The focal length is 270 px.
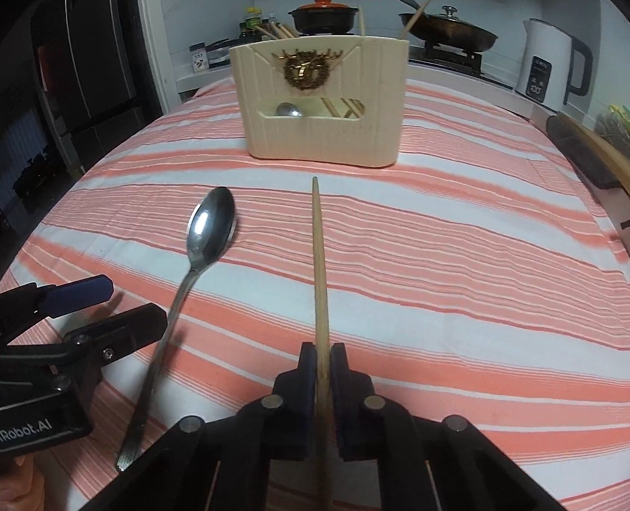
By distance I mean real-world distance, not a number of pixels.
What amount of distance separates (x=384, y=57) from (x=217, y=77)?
0.684 meters

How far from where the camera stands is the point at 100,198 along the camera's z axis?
0.268 metres

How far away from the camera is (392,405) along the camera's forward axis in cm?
7.0

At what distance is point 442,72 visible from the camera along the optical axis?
0.444m

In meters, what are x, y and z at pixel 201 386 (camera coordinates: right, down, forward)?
(-0.058, 0.065, 0.113)

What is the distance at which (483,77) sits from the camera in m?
0.484

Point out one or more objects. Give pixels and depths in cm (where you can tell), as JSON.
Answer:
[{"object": "wooden chopstick", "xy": [319, 257], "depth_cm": 16.3}, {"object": "lidded pan", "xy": [447, 33]}, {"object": "cream utensil holder", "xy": [321, 106], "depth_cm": 20.4}, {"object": "white kettle", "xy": [547, 63]}, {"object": "orange-lidded pot", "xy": [323, 13]}]

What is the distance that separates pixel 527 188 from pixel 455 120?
0.623 ft

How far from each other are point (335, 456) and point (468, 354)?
0.085m

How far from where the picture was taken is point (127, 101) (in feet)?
2.237

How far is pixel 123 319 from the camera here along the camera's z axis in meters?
0.090

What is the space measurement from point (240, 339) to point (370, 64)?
21.2 cm

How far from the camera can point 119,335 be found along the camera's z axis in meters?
0.083

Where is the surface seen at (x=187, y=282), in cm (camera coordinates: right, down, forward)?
(-8.3, 1.6, 15.8)

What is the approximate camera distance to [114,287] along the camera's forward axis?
163mm

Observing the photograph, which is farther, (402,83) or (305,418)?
(402,83)

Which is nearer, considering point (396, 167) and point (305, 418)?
point (305, 418)

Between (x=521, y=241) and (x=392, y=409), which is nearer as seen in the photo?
(x=392, y=409)
